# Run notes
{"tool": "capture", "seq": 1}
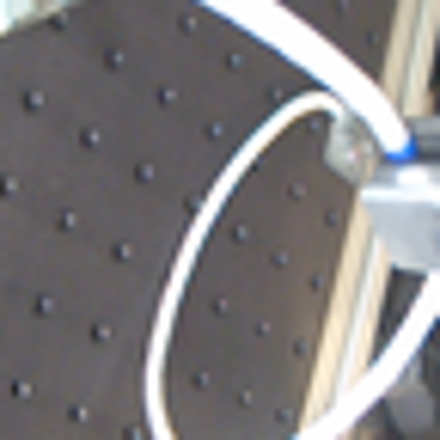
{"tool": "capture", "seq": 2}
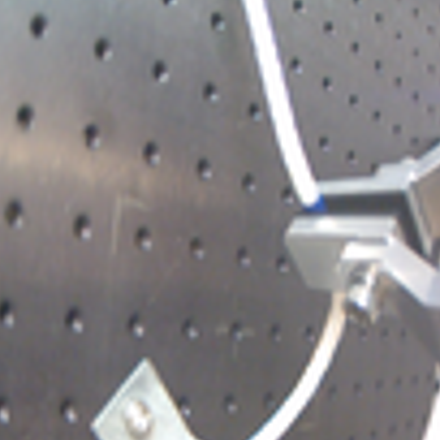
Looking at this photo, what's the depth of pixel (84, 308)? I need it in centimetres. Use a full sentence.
The photo places pixel (84, 308) at a depth of 15.7 centimeters.
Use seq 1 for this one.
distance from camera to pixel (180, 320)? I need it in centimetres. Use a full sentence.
The distance between the camera and pixel (180, 320) comes out to 26.8 centimeters.
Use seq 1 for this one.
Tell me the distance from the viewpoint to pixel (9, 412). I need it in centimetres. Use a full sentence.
The distance between the camera and pixel (9, 412) comes out to 22.7 centimeters.
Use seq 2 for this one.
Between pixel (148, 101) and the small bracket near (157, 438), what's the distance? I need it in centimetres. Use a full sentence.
Pixel (148, 101) and the small bracket near (157, 438) sit about 9.8 centimeters from each other.
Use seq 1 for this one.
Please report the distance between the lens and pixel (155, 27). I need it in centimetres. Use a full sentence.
The depth of pixel (155, 27) is 25.3 centimeters.
